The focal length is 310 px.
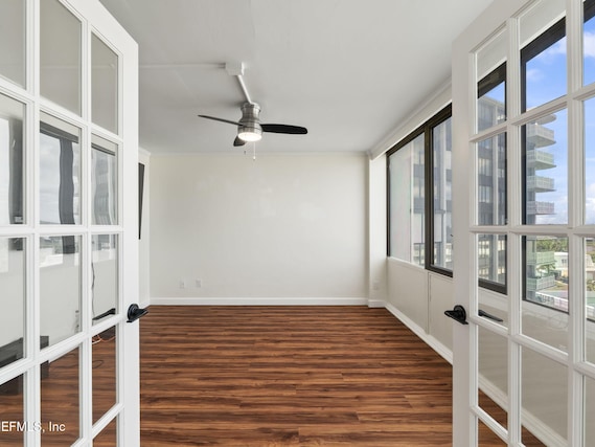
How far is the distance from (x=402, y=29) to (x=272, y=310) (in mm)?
3826

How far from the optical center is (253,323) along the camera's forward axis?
3965 millimetres

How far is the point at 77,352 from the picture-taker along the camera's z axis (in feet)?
2.94

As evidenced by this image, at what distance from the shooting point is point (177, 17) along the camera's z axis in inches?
66.0

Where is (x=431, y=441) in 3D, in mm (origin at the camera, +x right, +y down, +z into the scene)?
(776, 1267, 1820)

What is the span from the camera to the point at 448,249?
3.10 meters

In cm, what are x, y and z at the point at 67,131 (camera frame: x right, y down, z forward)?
(-66, -27, 85)

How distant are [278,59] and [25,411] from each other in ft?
7.26

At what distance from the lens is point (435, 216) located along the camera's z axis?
3.29 metres

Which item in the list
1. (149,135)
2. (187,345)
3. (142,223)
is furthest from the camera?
(142,223)

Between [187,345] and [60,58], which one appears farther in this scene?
[187,345]

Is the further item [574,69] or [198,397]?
[198,397]

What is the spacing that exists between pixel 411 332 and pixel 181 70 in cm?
357

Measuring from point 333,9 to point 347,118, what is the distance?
5.79 feet

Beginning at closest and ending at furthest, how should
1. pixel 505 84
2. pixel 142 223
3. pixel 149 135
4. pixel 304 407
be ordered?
pixel 505 84, pixel 304 407, pixel 149 135, pixel 142 223

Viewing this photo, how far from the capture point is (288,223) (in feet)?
16.2

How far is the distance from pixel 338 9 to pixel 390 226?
3.52m

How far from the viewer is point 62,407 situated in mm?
840

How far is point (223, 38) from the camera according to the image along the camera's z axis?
1880mm

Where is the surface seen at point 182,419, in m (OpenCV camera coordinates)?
(-0.75, 1.28, 1.97)

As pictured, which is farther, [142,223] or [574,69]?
[142,223]

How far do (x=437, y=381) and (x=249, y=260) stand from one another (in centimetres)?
314

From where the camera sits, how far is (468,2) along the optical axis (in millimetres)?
1650
